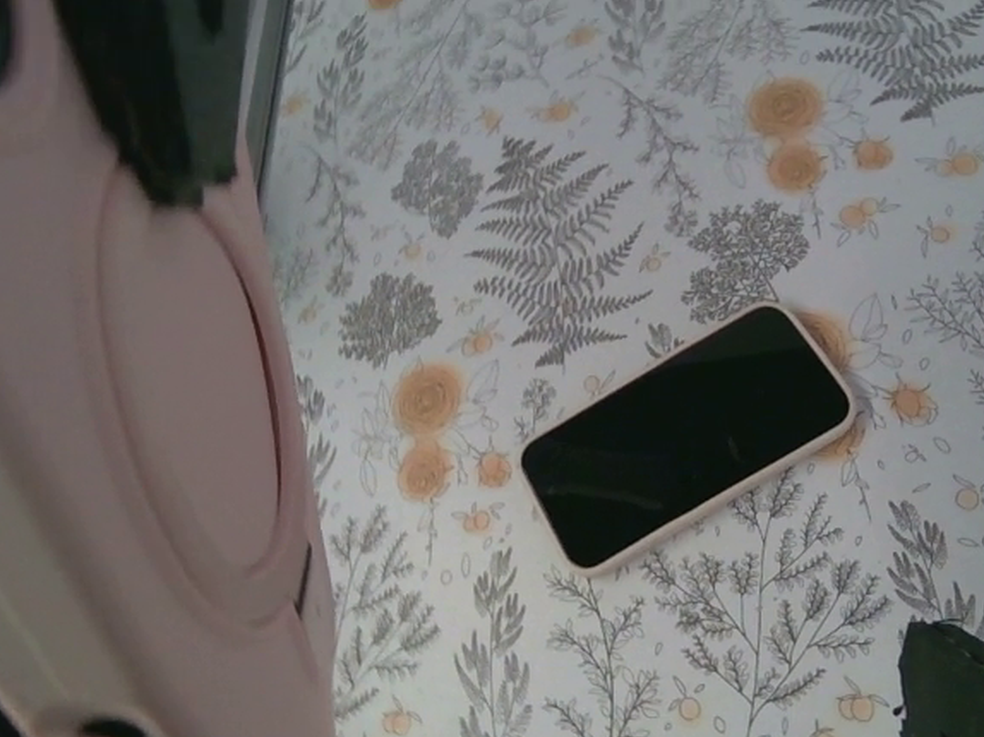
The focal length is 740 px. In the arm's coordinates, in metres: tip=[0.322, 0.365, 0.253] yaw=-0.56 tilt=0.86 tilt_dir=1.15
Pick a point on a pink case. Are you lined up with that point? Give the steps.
Pink case: at (83, 487)
Where the gripper would land if lowered straight down: (700, 710)
Offset right in the picture ≈ -0.028 m
Offset up in the picture ≈ 0.009 m
Picture right, in the arm's axes = (cos(yaw), sin(yaw)) = (cos(-0.56), sin(-0.56)) = (0.847, -0.531)
Picture up, in the arm's axes = (-sin(yaw), cos(yaw)) = (0.531, 0.847)
Move = offset right · picture right + offset up · picture up = -0.028 · (0.847, -0.531) + 0.009 · (0.531, 0.847) = (-0.019, 0.022) m
Goal = tip + move = (0.322, 0.365) + (-0.019, 0.022) = (0.303, 0.387) m
Length of the move = √((-0.019)² + 0.022²) = 0.029 m
Lined up (within 0.02 m)? 0.029 ≥ 0.02, so no
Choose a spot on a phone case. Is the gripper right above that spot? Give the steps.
Phone case: at (830, 436)
Where the gripper would land if lowered straight down: (700, 710)
Offset right in the picture ≈ 0.064 m
Offset up in the picture ≈ 0.112 m
Picture right, in the arm's axes = (cos(yaw), sin(yaw)) = (cos(-0.56), sin(-0.56)) = (0.847, -0.531)
Picture up, in the arm's axes = (-sin(yaw), cos(yaw)) = (0.531, 0.847)
Move = offset right · picture right + offset up · picture up = 0.064 · (0.847, -0.531) + 0.112 · (0.531, 0.847) = (0.114, 0.061) m
Goal = tip + move = (0.322, 0.365) + (0.114, 0.061) = (0.436, 0.426) m
Length of the move = √(0.114² + 0.061²) = 0.129 m
Lined up (within 0.02 m)? 0.129 ≥ 0.02, so no
